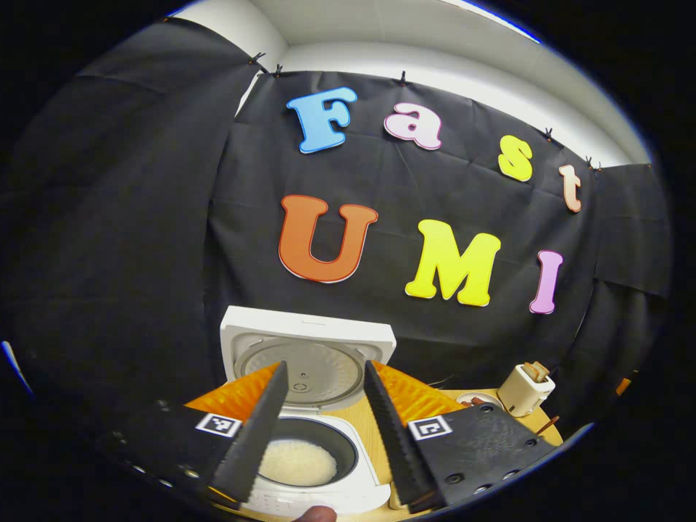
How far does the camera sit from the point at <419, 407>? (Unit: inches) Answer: 3.4in.
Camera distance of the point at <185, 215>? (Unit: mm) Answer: 567mm.
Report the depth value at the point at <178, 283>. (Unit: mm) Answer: 577mm.
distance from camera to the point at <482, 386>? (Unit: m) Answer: 0.715m.
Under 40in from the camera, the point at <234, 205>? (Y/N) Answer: Y.
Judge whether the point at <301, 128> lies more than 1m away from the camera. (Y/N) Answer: N.
